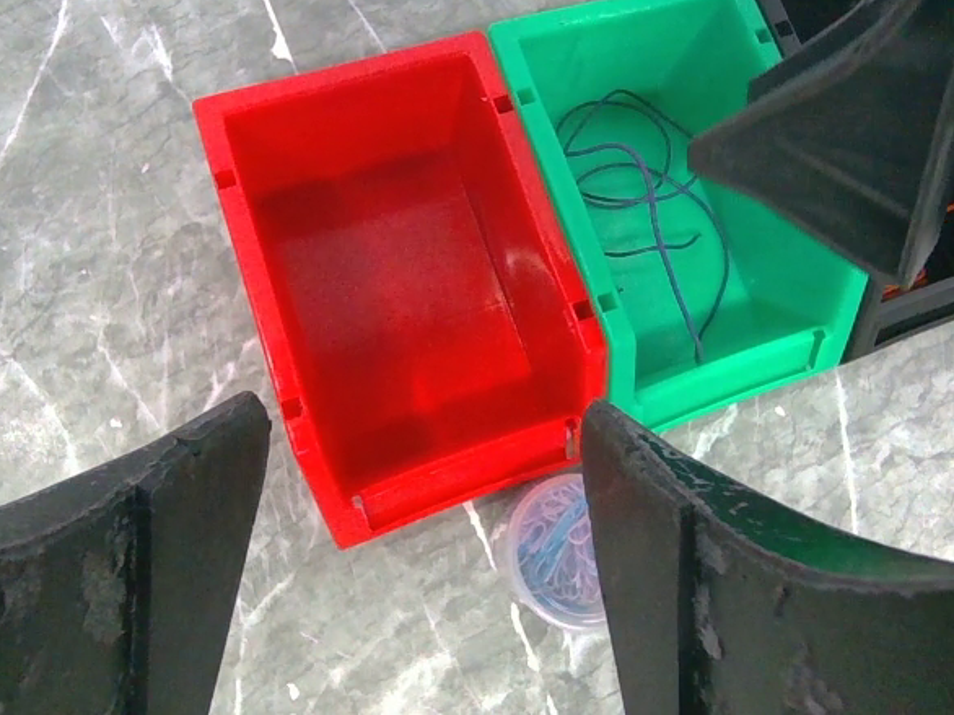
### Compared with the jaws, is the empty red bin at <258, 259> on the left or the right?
Left

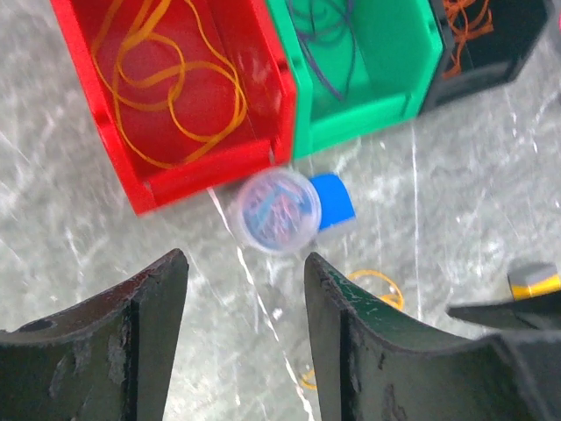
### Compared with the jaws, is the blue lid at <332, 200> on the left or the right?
Right

